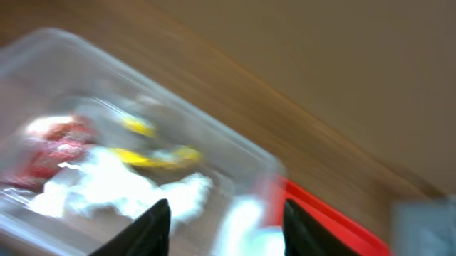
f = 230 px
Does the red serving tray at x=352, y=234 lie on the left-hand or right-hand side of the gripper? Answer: right
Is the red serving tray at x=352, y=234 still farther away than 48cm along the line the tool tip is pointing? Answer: No
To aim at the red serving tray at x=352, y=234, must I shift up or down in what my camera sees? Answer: down
